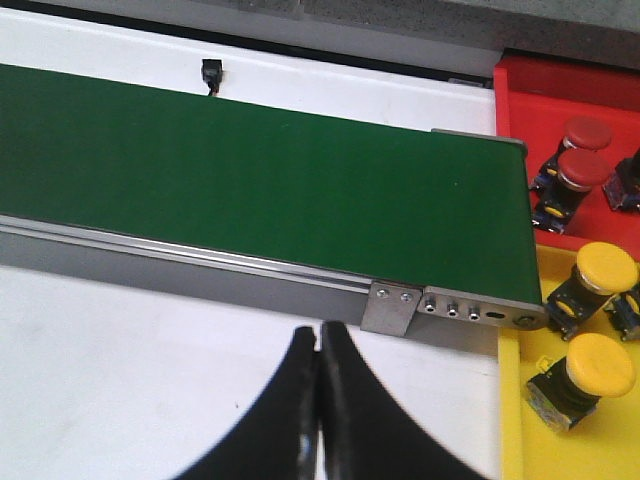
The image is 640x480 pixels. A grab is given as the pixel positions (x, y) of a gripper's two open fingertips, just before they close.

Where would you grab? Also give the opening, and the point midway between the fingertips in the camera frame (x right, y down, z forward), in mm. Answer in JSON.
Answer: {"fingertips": [[192, 76], [231, 77]], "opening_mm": 41, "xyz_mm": [-114, -164, 535]}

